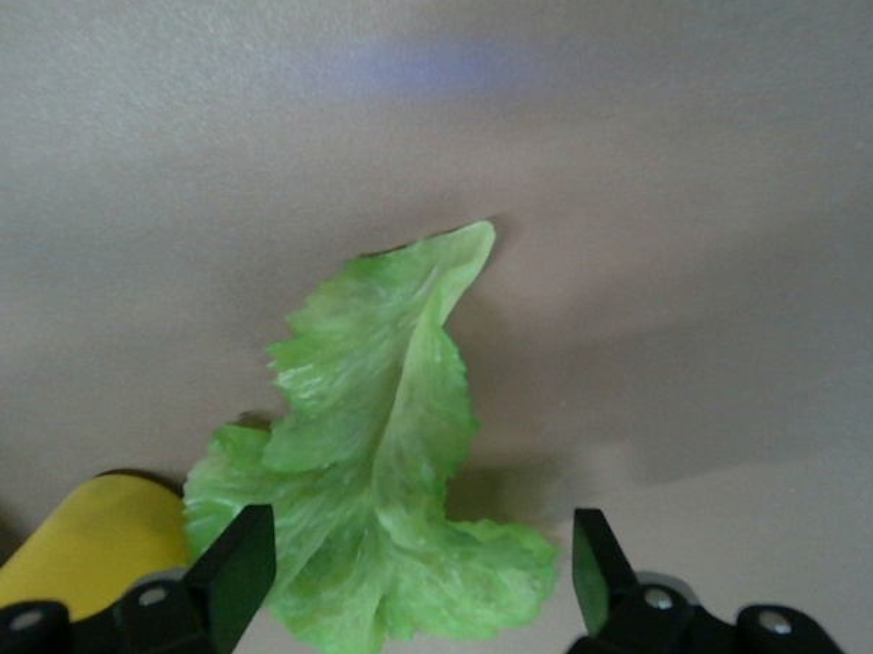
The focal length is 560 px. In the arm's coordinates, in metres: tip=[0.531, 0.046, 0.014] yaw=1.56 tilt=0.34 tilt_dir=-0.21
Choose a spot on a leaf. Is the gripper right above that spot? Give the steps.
Leaf: at (354, 469)
Where the gripper would land: (428, 524)
Error right in the picture: about -0.022 m
Error up in the picture: about 0.014 m
Picture right, in the arm's axes = (cos(yaw), sin(yaw)) = (cos(1.56), sin(1.56)) = (0.011, 1.000)
Picture up, in the arm's axes = (-sin(yaw), cos(yaw)) = (-1.000, 0.011)
Move = error right * picture right + error up * picture up = -0.022 * (0.011, 1.000) + 0.014 * (-1.000, 0.011) = (-0.014, -0.022) m
Goal = tip + move = (0.531, 0.046) + (-0.014, -0.022) = (0.517, 0.024) m
Length of the move = sqrt((-0.014)^2 + (-0.022)^2) = 0.026 m
Lined up (within 0.02 m)? 0.026 >= 0.02, so no
